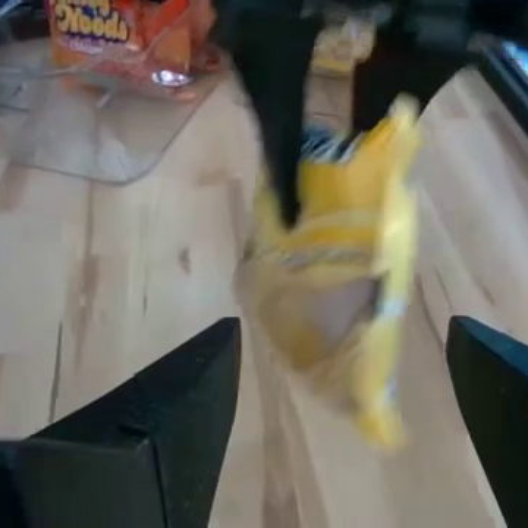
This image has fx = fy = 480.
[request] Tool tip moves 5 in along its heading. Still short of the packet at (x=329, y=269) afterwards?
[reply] no
